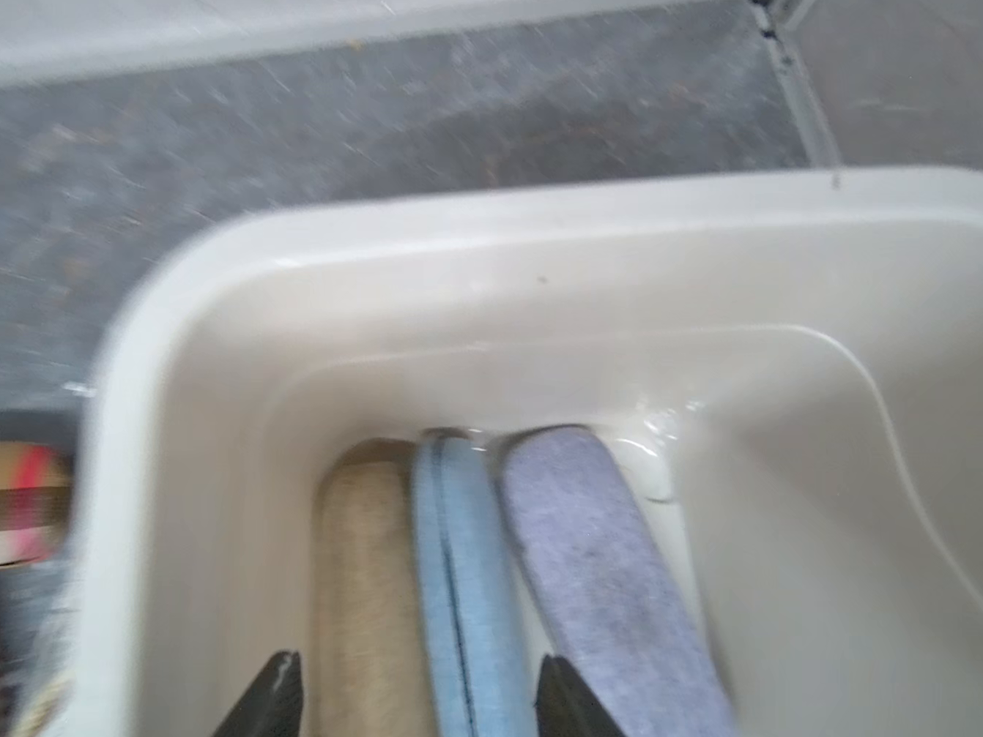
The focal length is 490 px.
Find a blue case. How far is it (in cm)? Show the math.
Pixel: (482, 690)
Edges: (427, 643), (522, 631)
Size in the image = √((522 - 427)² + (643 - 631)²) = 96 px
Actual size ≈ 3.8 cm
Distance = focal length × actual size / size in the image = 490 × 3.8 / 96 = 19.4 cm
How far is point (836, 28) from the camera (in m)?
0.344
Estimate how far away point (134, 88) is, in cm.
32.5
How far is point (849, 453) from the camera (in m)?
0.167
